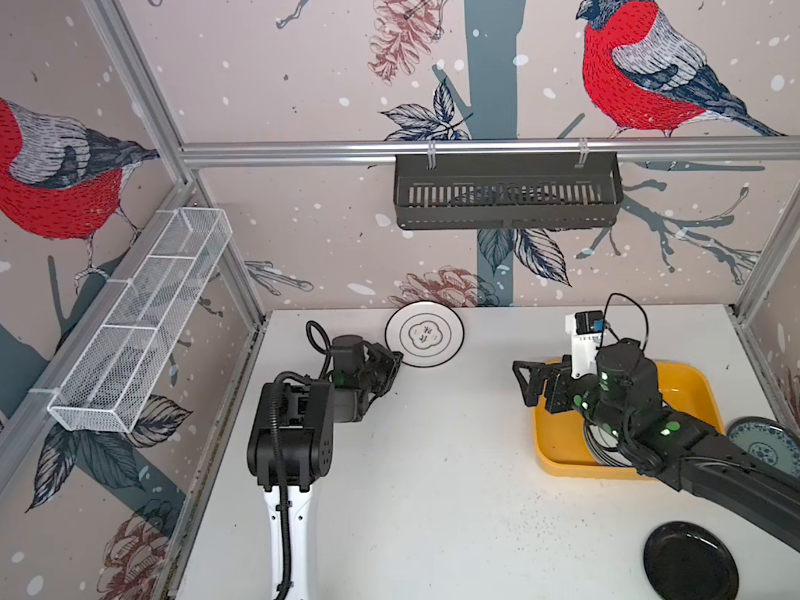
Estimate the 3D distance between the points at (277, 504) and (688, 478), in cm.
48.4
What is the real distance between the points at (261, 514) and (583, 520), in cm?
53.7
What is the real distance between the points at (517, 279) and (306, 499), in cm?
73.9
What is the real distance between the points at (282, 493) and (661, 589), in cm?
59.5
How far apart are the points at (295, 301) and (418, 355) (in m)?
0.351
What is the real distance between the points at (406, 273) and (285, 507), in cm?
68.6
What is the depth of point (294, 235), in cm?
110.4
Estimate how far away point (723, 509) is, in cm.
55.1
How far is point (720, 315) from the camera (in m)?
1.227
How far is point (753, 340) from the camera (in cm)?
123.2
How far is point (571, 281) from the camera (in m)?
1.221
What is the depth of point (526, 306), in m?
1.258
